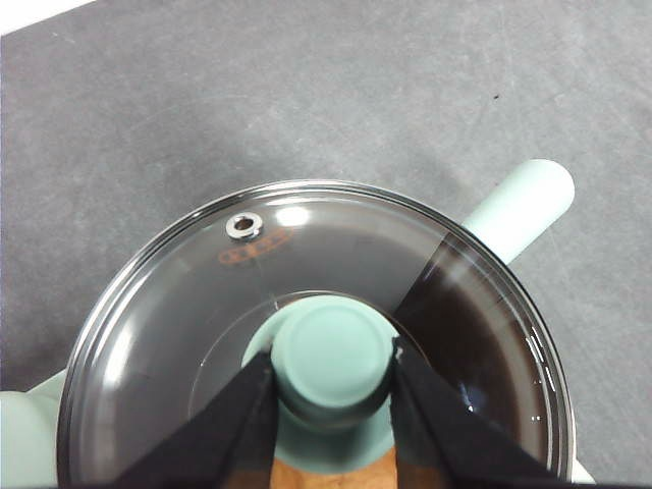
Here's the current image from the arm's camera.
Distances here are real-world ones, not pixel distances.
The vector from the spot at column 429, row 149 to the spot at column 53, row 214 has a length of 28.3 centimetres.
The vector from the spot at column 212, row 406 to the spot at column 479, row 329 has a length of 10.1 centimetres.
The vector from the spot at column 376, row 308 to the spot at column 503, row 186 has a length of 10.1 centimetres.
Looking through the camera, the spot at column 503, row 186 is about 22.5 centimetres away.
